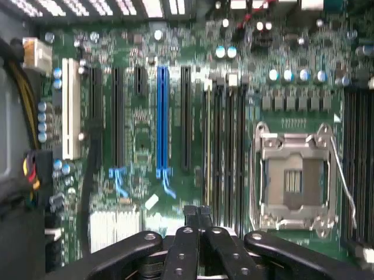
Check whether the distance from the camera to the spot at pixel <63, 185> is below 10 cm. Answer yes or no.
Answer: no
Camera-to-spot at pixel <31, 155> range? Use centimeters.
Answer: 18.8 cm
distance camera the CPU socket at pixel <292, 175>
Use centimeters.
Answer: 20.4 cm
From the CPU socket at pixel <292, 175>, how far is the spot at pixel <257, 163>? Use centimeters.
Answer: 3.2 cm
